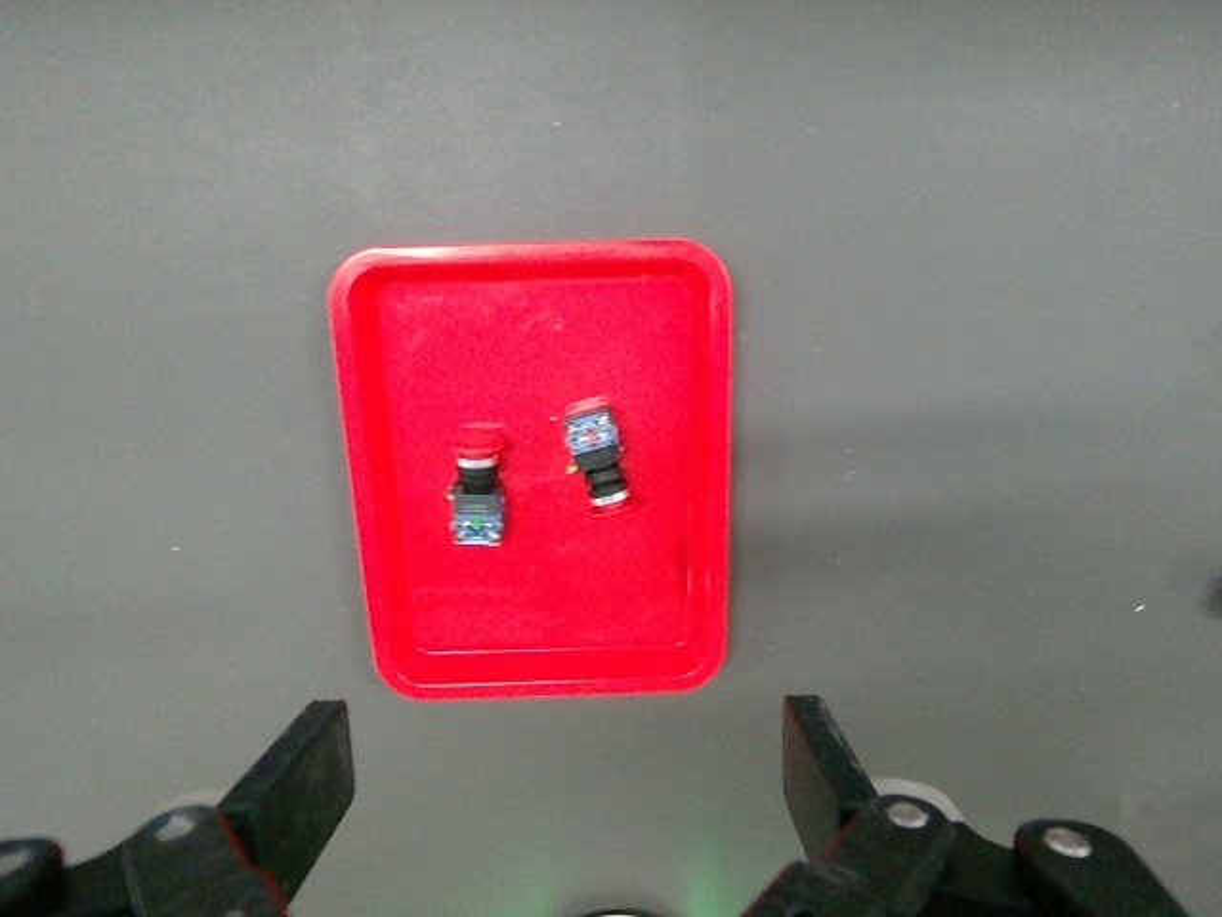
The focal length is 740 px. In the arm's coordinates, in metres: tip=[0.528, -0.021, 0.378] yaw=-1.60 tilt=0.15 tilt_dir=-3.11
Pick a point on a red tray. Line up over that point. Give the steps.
Red tray: pixel (455, 335)
Where the gripper would land: (596, 435)
Offset right in the image ≈ -0.097 m
Offset up in the image ≈ 0.068 m
Image right, in the arm's axes = (cos(yaw), sin(yaw)) = (cos(-1.60), sin(-1.60)) = (-0.029, -1.000)
Image up, in the arm's axes = (-sin(yaw), cos(yaw)) = (1.000, -0.029)
Move = offset right × image right + offset up × image up = -0.097 × (-0.029, -1.000) + 0.068 × (1.000, -0.029) = (0.071, 0.095) m
New position = tip + move = (0.528, -0.021) + (0.071, 0.095) = (0.599, 0.074) m
Length of the move = √(0.071² + 0.095²) = 0.119 m
Lined up already (within 0.02 m)? 0.119 ≥ 0.02, so no
